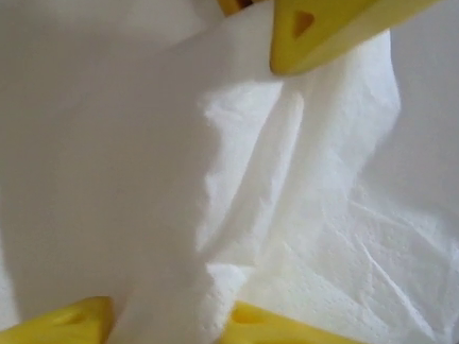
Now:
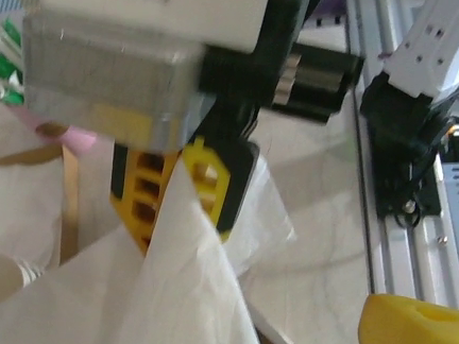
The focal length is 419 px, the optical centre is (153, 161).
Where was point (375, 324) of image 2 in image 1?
on the gripper
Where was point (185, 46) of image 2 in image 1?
moved
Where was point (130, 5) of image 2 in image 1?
out of view
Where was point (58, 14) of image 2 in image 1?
moved
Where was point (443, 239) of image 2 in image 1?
out of view
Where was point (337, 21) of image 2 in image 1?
out of view
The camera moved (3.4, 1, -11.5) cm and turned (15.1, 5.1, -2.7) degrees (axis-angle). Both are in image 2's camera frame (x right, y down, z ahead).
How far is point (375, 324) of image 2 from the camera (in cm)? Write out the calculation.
Same point in image 1: it moves with the camera, so can't triangulate
Depth ≈ 8.7 cm
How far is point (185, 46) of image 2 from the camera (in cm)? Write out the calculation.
Same point in image 1: it moved, so can't triangulate
Depth ≈ 8.4 cm
